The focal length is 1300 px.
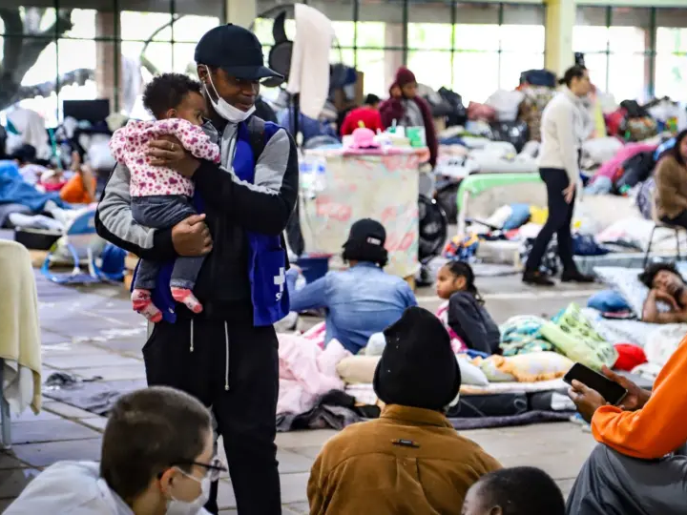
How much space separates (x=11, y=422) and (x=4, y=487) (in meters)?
1.19

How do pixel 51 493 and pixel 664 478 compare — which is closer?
pixel 51 493

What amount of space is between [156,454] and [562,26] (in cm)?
2424

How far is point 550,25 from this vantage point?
85.5 feet

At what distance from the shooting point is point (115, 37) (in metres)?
25.2

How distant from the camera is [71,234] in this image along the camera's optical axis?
1202 centimetres

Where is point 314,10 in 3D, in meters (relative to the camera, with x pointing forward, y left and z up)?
(9.72, 0.22, 1.84)

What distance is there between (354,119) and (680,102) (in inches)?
590

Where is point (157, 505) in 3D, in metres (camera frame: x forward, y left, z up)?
(2.35, 0.33, -0.45)

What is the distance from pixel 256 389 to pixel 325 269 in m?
6.14

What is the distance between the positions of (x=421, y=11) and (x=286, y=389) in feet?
70.0

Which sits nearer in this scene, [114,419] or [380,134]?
[114,419]

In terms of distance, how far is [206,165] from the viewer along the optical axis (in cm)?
336

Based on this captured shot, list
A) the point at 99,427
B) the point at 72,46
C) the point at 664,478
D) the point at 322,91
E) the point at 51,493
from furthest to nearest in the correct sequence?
the point at 72,46 > the point at 322,91 > the point at 99,427 > the point at 664,478 > the point at 51,493

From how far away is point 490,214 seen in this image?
1499 cm

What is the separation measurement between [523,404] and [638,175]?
1110 centimetres

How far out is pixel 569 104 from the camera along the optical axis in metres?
10.8

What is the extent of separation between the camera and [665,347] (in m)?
7.42

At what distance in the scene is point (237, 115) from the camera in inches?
136

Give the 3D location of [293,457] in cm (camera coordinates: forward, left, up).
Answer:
(558, 21, -86)

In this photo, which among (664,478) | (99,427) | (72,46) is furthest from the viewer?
(72,46)

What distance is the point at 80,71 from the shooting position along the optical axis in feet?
82.1

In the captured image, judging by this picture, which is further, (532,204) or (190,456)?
(532,204)
